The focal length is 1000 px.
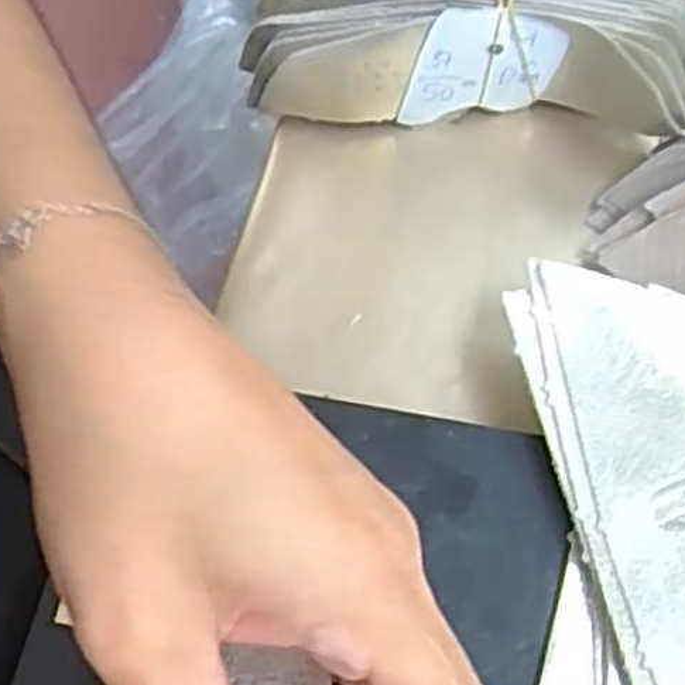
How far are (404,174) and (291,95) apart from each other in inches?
2.08

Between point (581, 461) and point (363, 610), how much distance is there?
5.59 inches

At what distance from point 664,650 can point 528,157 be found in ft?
0.646

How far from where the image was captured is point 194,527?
7.18 inches

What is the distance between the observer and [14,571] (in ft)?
1.247

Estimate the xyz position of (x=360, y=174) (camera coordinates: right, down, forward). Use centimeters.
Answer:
(0.8, -6.6, 39.2)

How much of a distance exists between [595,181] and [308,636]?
0.823ft

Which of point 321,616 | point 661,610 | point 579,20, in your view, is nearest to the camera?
point 321,616

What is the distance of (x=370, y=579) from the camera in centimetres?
18.3

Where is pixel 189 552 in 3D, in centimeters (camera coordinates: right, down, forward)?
(-2.7, 3.7, 18.4)

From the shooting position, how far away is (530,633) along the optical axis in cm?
30.4

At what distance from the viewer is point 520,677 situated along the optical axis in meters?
0.299

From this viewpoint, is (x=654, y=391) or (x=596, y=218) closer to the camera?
(x=654, y=391)

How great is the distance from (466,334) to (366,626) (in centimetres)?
19.3

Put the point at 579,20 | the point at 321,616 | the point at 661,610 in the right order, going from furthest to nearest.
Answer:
the point at 579,20
the point at 661,610
the point at 321,616

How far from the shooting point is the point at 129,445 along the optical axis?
0.186m

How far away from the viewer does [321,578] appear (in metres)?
0.181

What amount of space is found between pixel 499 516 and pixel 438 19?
0.174m

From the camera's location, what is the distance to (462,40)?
13.97 inches

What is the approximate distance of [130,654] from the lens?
0.185 m

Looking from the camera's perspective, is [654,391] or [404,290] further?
[404,290]

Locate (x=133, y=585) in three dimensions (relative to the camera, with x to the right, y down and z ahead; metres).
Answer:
(-0.037, 0.043, 0.185)
